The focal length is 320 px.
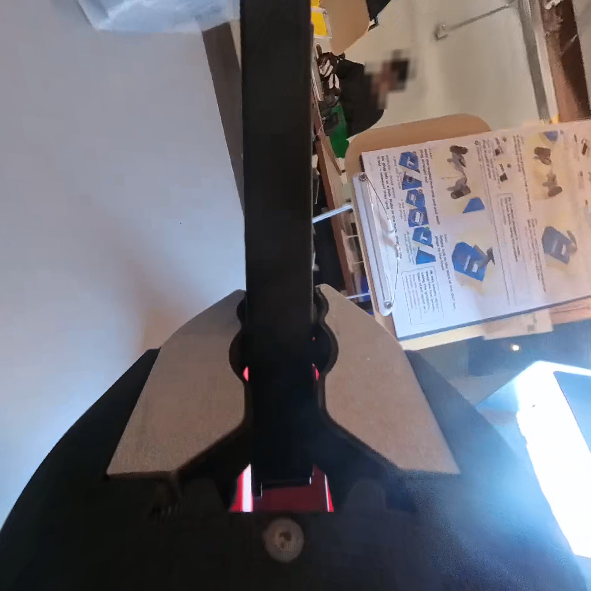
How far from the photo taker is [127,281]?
21.8cm

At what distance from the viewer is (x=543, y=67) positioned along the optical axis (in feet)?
12.43

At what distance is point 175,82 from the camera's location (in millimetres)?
348

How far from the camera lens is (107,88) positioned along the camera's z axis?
9.64 inches

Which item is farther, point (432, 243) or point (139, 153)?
point (432, 243)

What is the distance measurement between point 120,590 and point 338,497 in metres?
0.05

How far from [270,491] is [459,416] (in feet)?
0.21

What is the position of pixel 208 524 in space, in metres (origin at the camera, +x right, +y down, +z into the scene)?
(-0.014, 0.037, 0.048)

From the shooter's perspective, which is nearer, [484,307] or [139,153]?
[139,153]

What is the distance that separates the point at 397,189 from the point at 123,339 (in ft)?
1.44

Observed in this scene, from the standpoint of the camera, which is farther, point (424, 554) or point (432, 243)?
point (432, 243)

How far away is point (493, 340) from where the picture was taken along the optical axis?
3.80 metres

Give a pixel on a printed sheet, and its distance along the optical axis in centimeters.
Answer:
[496,226], 51.4 centimeters

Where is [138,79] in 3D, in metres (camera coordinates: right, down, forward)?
(-0.138, -0.186, 0.286)

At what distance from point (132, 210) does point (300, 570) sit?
0.25 meters

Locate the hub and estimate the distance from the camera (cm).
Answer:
[276,180], 9.7 cm

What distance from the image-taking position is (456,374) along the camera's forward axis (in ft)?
12.89

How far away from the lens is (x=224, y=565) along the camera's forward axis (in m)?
0.04

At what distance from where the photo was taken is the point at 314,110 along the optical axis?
1684 mm
